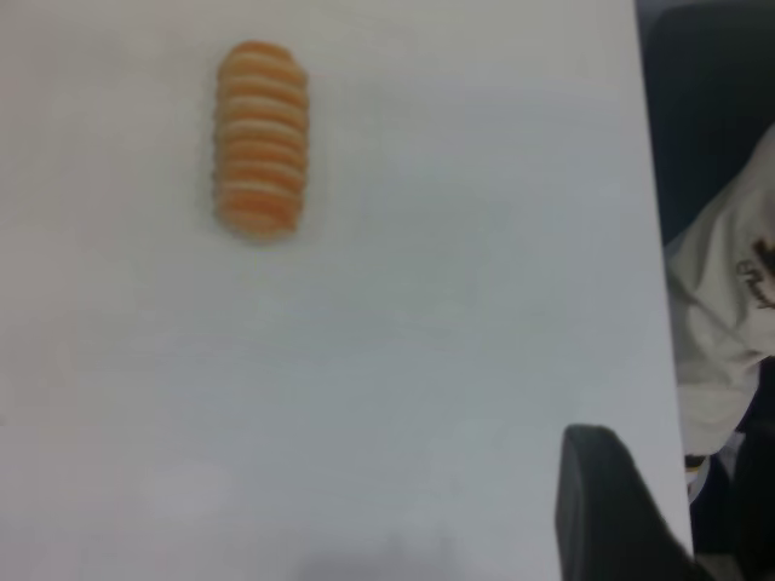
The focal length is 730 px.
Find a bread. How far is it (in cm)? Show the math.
Position in the image: (262, 120)
Opposite edges: (216, 141), (308, 141)
Size in pixels = 308 - 216 = 92 px
Real size ≈ 6.1 cm
Distance = focal length × real size / size in pixels = 730 × 6.1 / 92 = 48.4 cm
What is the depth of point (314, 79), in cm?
55.5
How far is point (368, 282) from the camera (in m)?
0.508
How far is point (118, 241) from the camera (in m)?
0.486
